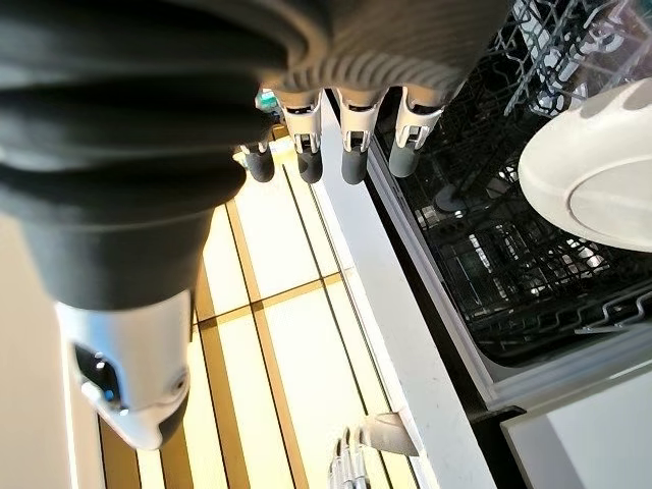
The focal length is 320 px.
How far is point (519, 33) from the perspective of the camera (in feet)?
1.203

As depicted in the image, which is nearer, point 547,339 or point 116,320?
point 116,320

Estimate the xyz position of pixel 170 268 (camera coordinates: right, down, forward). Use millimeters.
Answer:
(-27, 2, 62)

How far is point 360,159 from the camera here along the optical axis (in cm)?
16.5

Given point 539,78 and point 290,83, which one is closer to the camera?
point 290,83

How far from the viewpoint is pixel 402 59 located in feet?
0.244

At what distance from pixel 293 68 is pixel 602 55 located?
14.52 inches

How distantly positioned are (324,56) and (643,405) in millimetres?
335

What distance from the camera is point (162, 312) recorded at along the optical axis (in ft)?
0.216

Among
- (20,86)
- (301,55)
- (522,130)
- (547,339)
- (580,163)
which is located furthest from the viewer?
(522,130)

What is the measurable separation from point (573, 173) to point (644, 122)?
0.051 m

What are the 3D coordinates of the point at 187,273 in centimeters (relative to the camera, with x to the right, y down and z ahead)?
(-2.5, 0.3, 6.6)

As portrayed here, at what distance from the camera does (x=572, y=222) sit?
25.9cm

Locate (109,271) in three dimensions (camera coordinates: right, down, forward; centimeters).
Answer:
(-3.5, 0.2, 5.6)

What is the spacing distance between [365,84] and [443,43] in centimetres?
1.9

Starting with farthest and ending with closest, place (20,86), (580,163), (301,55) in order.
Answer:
1. (580,163)
2. (301,55)
3. (20,86)

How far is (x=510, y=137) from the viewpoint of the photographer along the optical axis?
42.3 cm

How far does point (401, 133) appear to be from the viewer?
14.1cm

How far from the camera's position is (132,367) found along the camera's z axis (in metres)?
0.069

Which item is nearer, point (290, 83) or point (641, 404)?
point (290, 83)

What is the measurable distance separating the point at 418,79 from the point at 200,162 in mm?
61

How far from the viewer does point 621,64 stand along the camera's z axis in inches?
10.68

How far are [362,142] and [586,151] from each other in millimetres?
154
